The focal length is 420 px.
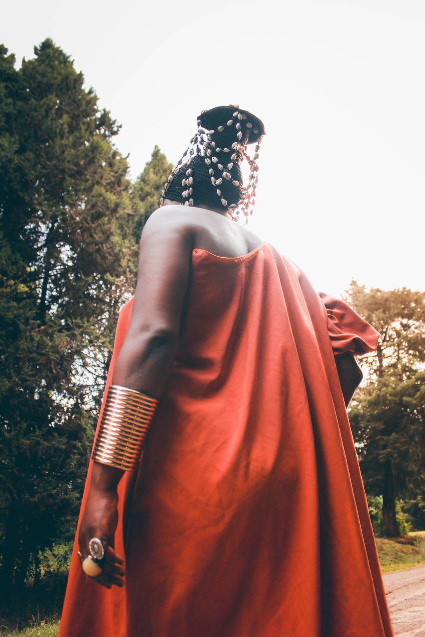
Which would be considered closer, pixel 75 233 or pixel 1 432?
pixel 1 432

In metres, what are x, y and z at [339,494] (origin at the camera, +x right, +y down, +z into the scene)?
(0.37, 0.52, 1.22)

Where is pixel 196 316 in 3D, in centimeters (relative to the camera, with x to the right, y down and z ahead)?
(-5, -1, 129)

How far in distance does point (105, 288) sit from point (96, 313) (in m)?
0.91

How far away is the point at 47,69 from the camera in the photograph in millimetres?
11367

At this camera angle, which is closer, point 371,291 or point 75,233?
point 75,233

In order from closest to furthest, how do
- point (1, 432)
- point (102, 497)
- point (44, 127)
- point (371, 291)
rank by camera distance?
point (102, 497), point (1, 432), point (44, 127), point (371, 291)

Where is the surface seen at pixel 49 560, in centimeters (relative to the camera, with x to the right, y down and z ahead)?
(-375, 556, 955)

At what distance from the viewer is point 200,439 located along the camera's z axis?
1.16 meters

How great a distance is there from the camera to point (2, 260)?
9273 millimetres

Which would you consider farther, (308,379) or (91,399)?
(91,399)

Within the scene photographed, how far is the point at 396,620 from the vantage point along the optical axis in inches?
154

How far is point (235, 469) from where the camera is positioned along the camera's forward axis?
1092 mm

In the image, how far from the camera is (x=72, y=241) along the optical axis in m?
11.1

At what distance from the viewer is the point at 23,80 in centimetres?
1120

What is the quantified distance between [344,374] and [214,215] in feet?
2.54

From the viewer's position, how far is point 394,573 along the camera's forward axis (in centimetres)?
930

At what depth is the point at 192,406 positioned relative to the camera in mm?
1198

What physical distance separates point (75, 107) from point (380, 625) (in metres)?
13.6

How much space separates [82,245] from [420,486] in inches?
683

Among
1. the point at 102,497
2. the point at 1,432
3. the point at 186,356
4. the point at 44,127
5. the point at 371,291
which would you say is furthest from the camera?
the point at 371,291

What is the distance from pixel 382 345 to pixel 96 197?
587 inches

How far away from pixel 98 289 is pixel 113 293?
1.34ft
